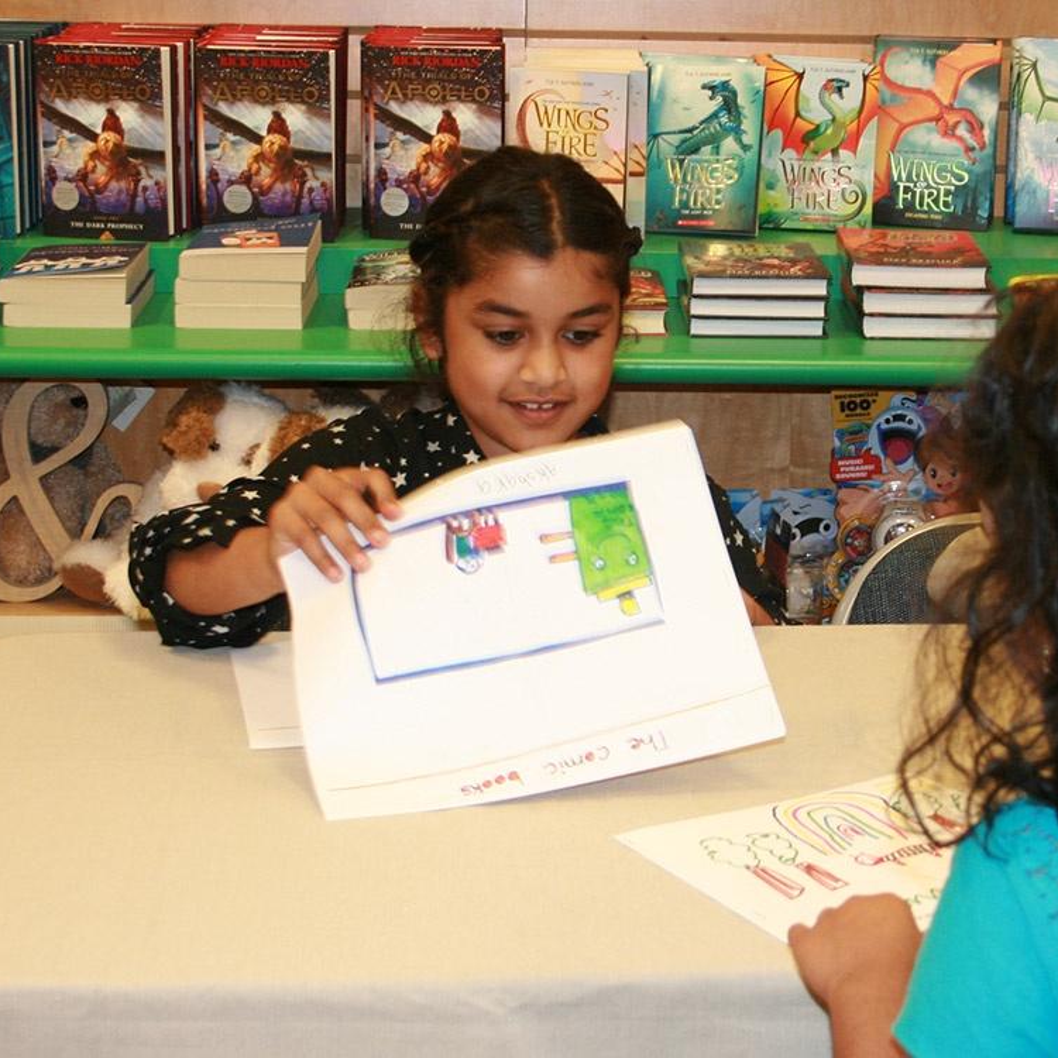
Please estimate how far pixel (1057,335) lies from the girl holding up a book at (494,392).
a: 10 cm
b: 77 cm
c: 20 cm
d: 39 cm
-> b: 77 cm
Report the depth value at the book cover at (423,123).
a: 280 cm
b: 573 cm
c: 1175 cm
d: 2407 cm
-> a: 280 cm
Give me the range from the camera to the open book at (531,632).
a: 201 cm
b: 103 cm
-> a: 201 cm
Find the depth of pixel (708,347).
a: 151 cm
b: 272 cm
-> b: 272 cm
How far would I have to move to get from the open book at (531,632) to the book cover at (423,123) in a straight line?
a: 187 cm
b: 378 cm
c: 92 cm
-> c: 92 cm
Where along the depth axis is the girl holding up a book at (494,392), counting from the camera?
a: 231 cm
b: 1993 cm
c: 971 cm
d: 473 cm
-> a: 231 cm
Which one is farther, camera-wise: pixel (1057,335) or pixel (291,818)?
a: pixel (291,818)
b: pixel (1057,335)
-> a: pixel (291,818)
